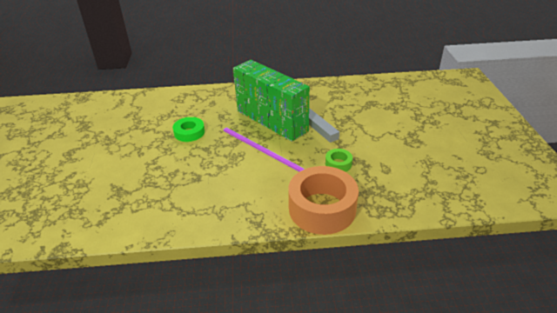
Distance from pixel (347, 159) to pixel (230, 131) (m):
0.260
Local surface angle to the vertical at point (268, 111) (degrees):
0
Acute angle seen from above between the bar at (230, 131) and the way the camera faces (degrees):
47
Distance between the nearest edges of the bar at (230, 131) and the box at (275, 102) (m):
0.054
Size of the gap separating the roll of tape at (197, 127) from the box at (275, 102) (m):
0.092
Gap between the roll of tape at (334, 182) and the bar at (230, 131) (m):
0.019
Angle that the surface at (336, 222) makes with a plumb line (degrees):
0
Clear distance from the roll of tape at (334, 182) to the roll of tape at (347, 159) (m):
0.042
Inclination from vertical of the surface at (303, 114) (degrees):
0
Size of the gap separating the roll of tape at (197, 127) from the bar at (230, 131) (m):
0.039
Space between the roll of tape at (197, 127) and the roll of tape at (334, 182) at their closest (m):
0.261
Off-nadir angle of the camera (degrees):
51
